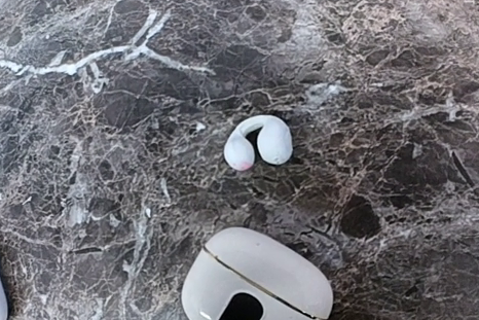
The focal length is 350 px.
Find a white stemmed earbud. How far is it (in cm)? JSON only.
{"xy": [274, 140], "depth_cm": 13.6}
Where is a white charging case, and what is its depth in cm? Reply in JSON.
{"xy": [259, 299], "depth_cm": 11.6}
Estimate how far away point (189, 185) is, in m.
0.15
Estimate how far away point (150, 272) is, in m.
0.15
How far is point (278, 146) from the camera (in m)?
0.14
